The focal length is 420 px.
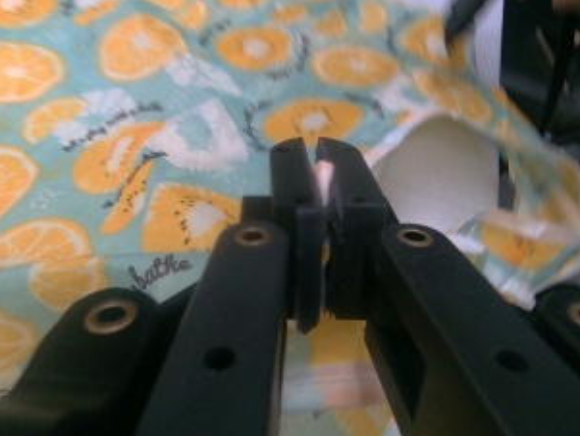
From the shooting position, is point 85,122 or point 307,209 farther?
point 85,122

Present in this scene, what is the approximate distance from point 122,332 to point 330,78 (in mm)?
242

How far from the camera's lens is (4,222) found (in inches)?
7.13

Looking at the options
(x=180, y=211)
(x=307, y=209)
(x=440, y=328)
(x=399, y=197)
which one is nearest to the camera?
(x=440, y=328)

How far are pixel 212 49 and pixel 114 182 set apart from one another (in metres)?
0.12

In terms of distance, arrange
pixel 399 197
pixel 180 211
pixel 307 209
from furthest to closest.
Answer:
pixel 399 197, pixel 180 211, pixel 307 209

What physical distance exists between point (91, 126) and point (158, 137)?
35 mm

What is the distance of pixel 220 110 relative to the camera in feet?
0.79

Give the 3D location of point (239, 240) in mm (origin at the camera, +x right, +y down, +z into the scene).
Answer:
(-10, 4, 81)

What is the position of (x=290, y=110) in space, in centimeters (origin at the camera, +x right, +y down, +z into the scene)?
(0.0, -6.5, 25.3)

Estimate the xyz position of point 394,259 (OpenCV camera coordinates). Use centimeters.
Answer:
(1.8, 0.7, 7.5)

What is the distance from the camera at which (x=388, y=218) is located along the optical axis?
90 millimetres

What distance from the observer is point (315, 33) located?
0.946 feet

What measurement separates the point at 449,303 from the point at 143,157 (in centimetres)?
18.2

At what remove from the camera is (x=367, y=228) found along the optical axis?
88mm

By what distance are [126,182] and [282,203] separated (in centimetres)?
13.7

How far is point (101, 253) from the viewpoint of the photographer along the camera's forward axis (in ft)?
0.59

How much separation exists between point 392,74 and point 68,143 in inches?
7.93

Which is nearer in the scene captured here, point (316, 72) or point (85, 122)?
point (85, 122)

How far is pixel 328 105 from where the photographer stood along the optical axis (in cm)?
25.8

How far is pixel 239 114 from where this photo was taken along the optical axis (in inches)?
9.56

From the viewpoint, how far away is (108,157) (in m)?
0.21
